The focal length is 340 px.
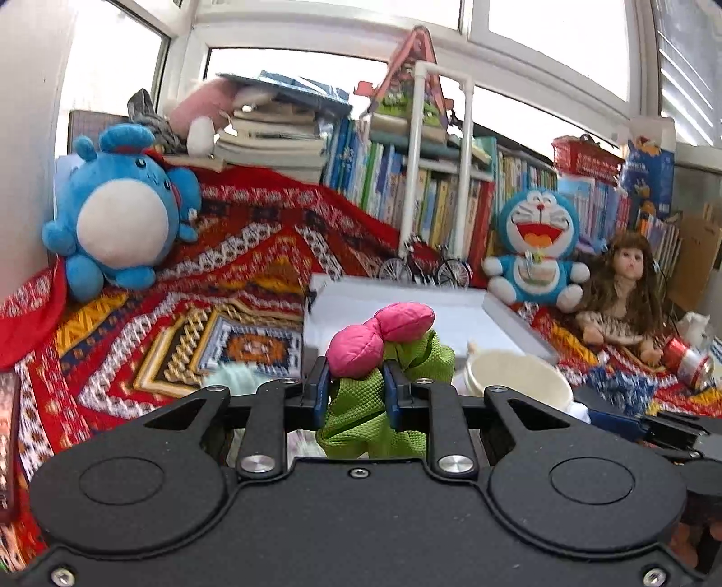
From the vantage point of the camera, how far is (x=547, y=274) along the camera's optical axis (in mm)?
579

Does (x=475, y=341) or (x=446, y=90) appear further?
(x=446, y=90)

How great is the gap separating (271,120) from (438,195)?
36.7 cm

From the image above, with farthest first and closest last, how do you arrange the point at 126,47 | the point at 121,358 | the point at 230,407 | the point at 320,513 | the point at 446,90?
the point at 446,90
the point at 126,47
the point at 121,358
the point at 230,407
the point at 320,513

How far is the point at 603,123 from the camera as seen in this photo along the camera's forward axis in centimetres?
77.4

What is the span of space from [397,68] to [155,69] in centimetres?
56.2

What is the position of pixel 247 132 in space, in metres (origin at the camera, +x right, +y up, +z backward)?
(-0.195, 0.266, -0.527)

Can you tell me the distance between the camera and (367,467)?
0.197ft

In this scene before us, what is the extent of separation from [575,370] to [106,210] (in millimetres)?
672

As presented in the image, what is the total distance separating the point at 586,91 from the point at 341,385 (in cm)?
109.9

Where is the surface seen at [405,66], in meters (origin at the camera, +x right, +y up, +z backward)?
(0.100, 0.466, -0.608)

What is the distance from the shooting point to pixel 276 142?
20.40 inches

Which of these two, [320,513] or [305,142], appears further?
[305,142]

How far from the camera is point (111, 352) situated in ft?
0.905

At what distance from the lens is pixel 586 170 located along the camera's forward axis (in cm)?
70.3

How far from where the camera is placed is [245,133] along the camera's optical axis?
52.7 centimetres

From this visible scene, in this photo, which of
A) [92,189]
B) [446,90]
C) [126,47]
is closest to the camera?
[92,189]

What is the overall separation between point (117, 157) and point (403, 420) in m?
0.492

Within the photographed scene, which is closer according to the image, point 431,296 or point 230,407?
point 230,407

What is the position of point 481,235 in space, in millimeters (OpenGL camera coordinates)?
(259, 104, -673)

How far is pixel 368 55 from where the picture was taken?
68.7 centimetres

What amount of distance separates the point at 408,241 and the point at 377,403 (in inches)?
18.72

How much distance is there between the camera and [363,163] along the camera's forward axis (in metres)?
0.591
